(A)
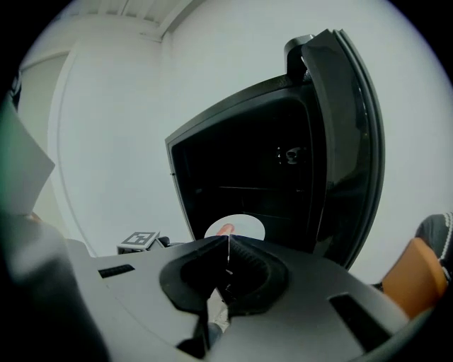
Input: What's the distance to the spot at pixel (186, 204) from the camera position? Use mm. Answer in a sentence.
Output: The depth of the spot at pixel (186, 204) is 320 millimeters.
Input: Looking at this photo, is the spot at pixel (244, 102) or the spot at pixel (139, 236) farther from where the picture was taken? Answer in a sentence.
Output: Between the spot at pixel (244, 102) and the spot at pixel (139, 236), the greater distance from the camera belongs to the spot at pixel (139, 236).
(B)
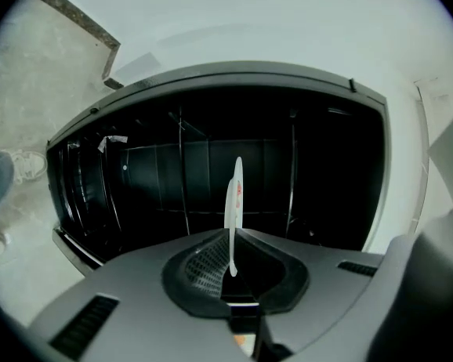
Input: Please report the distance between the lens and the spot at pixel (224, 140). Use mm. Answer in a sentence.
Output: The photo places the spot at pixel (224, 140) at a depth of 406 millimeters.
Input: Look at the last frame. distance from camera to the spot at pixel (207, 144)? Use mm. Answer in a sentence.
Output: The distance between the lens and the spot at pixel (207, 144) is 416 millimeters.
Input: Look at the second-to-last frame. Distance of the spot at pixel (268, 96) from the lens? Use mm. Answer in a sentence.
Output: From the lens, the spot at pixel (268, 96) is about 107 millimeters away.
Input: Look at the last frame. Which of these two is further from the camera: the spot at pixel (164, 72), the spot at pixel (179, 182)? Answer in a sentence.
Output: Measured from the camera, the farther of the spot at pixel (164, 72) and the spot at pixel (179, 182) is the spot at pixel (179, 182).
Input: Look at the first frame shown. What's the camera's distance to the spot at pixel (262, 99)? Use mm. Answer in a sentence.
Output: The spot at pixel (262, 99) has a depth from the camera of 112 millimeters.
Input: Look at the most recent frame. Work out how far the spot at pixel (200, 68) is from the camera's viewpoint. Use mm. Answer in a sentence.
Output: The distance between the lens and the spot at pixel (200, 68) is 98 millimeters.
